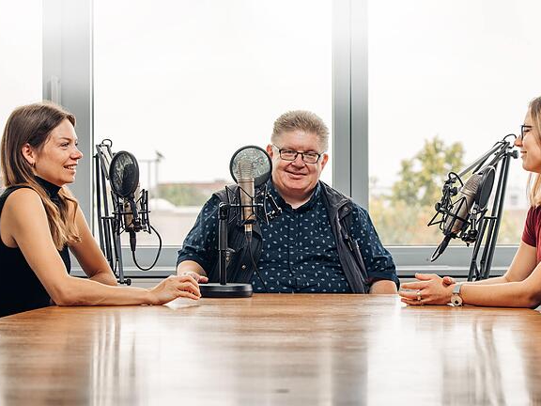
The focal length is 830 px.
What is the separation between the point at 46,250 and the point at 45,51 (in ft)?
6.17

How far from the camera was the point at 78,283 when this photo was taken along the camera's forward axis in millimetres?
2216

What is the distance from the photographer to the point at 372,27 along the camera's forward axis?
3.88 m

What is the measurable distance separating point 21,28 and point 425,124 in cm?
195

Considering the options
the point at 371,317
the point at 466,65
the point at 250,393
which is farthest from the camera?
the point at 466,65

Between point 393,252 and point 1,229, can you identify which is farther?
point 393,252

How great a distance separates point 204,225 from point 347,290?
562 millimetres

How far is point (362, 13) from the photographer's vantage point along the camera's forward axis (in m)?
3.85

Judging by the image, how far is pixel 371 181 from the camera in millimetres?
3880

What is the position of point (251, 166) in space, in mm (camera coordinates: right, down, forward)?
(-57, -106, 2453)

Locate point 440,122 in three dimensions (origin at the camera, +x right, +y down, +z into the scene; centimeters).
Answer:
(79, -37, 386)

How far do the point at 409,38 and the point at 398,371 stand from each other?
2858mm

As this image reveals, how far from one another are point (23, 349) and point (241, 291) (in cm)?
109

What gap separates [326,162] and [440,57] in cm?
109

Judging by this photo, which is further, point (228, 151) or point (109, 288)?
point (228, 151)

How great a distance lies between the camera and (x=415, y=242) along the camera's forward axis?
391 centimetres

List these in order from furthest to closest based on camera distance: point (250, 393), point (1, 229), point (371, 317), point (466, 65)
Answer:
point (466, 65) → point (1, 229) → point (371, 317) → point (250, 393)

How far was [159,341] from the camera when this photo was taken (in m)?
1.53

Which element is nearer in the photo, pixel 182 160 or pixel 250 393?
pixel 250 393

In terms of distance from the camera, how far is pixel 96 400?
103cm

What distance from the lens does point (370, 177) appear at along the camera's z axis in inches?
153

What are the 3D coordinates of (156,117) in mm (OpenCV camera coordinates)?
(-534, -402, 3915)

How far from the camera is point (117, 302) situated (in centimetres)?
222
